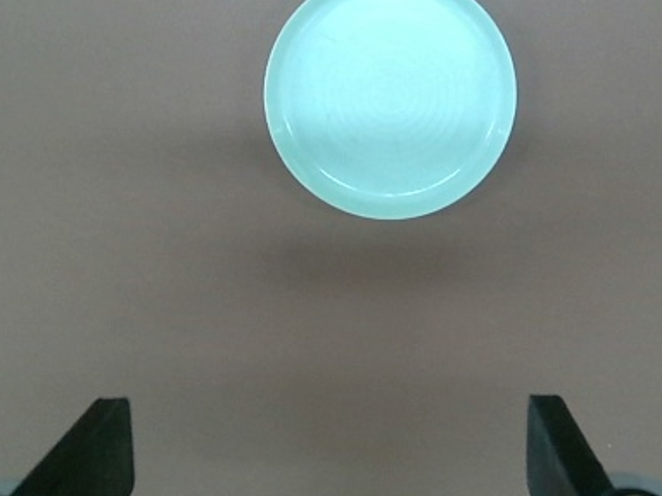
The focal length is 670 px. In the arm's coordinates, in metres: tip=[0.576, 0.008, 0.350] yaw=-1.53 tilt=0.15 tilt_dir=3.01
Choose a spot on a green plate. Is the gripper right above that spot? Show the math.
Green plate: pixel (391, 76)
Spot straight below the gripper: (369, 130)
Offset right in the image ≈ 0.018 m
Offset up in the image ≈ 0.039 m
Image right, in the arm's axes = (cos(yaw), sin(yaw)) = (cos(-1.53), sin(-1.53)) = (0.041, -0.999)
Image up, in the arm's axes = (-sin(yaw), cos(yaw)) = (0.999, 0.041)
Move = offset right × image right + offset up × image up = 0.018 × (0.041, -0.999) + 0.039 × (0.999, 0.041) = (0.040, -0.016) m
Target = tip + move = (0.576, 0.008) + (0.040, -0.016) = (0.616, -0.008) m
Distance to move = √(0.040² + (-0.016)²) = 0.043 m
Lined up (within 0.02 m)? 0.043 ≥ 0.02, so no
